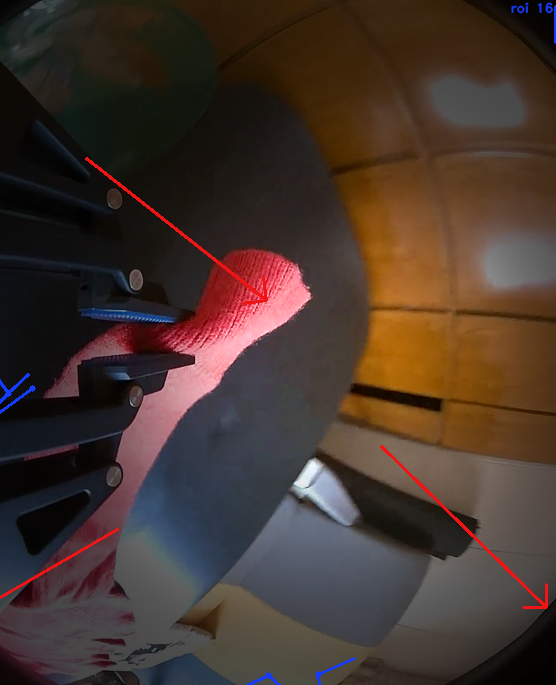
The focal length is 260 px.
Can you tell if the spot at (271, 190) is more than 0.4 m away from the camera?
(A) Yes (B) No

B

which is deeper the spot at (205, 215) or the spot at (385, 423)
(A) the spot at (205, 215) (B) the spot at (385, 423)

B

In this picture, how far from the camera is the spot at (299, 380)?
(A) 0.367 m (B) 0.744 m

A

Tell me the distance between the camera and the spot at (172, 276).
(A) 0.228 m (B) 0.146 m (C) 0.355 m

A

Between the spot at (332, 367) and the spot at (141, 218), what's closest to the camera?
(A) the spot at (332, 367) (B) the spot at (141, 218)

B

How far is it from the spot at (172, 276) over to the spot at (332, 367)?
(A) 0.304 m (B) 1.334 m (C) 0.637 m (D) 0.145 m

A

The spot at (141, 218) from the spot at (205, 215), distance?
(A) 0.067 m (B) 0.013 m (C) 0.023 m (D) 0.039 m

A

